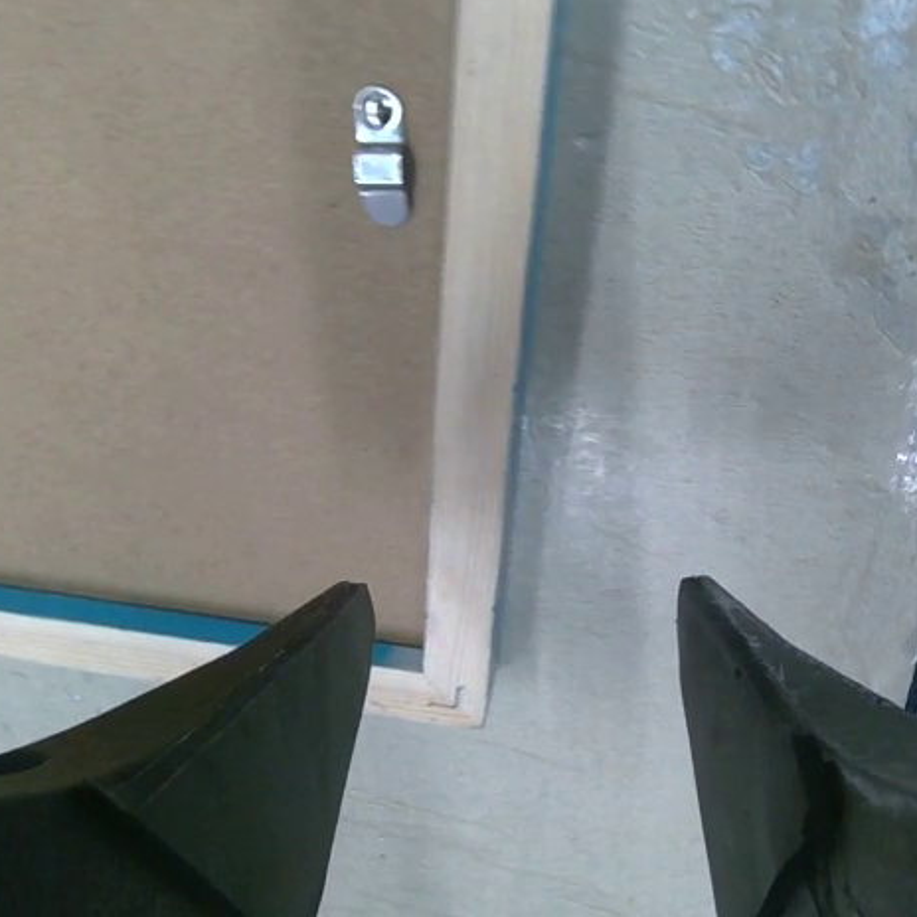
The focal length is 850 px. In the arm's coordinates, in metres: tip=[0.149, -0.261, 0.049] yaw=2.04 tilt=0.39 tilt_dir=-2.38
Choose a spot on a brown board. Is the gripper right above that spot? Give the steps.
Brown board: at (83, 319)
Where the gripper would land: (555, 485)
Offset right in the image: about -0.094 m
Offset up in the image: about 0.036 m
Image right, in the arm's axes = (cos(yaw), sin(yaw)) = (cos(2.04), sin(2.04)) = (-0.452, 0.892)
Image up, in the arm's axes = (-sin(yaw), cos(yaw)) = (-0.892, -0.452)
Move = offset right * image right + offset up * image up = -0.094 * (-0.452, 0.892) + 0.036 * (-0.892, -0.452) = (0.010, -0.100) m
Target = tip + move = (0.149, -0.261) + (0.010, -0.100) = (0.159, -0.361) m
Distance to move = sqrt(0.010^2 + (-0.100)^2) = 0.100 m
Lined up (within 0.02 m)? 0.100 >= 0.02, so no
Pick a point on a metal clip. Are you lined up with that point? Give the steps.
Metal clip: at (380, 115)
Where the gripper would land: (555, 485)
Offset right in the image: about -0.030 m
Offset up in the image: about 0.074 m
Image right, in the arm's axes = (cos(yaw), sin(yaw)) = (cos(2.04), sin(2.04)) = (-0.452, 0.892)
Image up, in the arm's axes = (-sin(yaw), cos(yaw)) = (-0.892, -0.452)
Move = offset right * image right + offset up * image up = -0.030 * (-0.452, 0.892) + 0.074 * (-0.892, -0.452) = (-0.052, -0.060) m
Target = tip + move = (0.149, -0.261) + (-0.052, -0.060) = (0.097, -0.321) m
Distance to move = sqrt((-0.052)^2 + (-0.060)^2) = 0.079 m
Lined up (within 0.02 m)? 0.079 >= 0.02, so no
